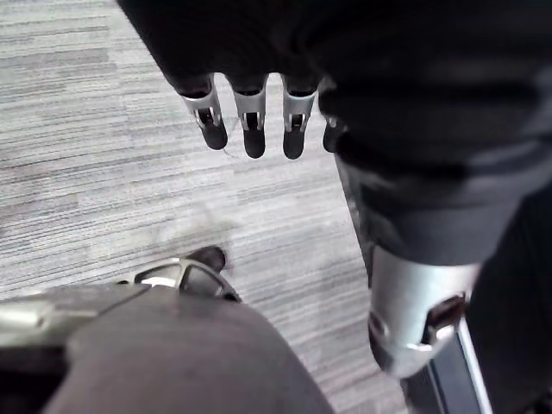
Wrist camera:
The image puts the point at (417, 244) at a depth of 6.9 cm.
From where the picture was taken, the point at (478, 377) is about 46.6 cm away.
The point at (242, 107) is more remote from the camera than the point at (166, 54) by 6.7 cm.
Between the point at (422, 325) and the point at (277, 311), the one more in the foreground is the point at (422, 325).
